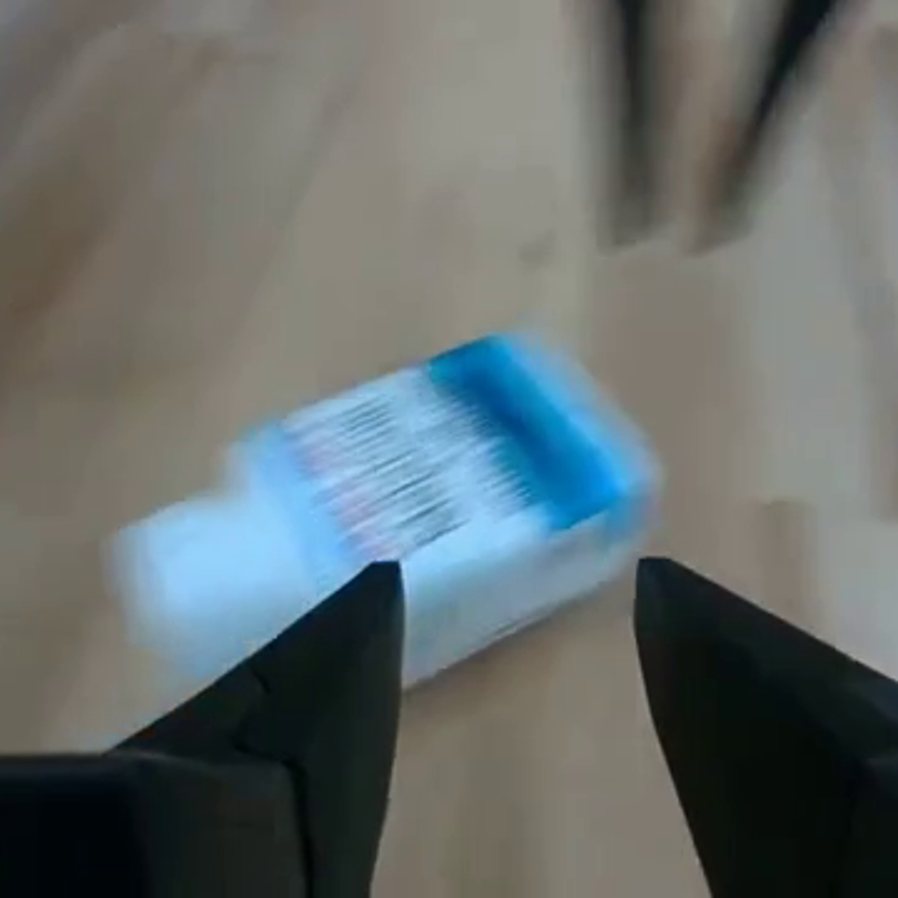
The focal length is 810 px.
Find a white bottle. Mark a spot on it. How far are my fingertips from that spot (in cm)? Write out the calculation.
Where the fingertips would meet: at (518, 599), depth ≈ 11.0 cm
White bottle: at (467, 470), depth ≈ 13.9 cm
Ahead = object depth - fingertip depth = 13.9 - 11.0 = 2.9 cm
Right of the fingertips ≈ -0.6 cm
Down from the fingertips ≈ -1.7 cm
Total distance = √(ahead² + right² + down²) = √(2.9² + (-0.6)² + (-1.7)²) = 3.4 cm
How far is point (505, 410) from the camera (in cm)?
14.7
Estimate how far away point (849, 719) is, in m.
0.063
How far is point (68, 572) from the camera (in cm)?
16.8
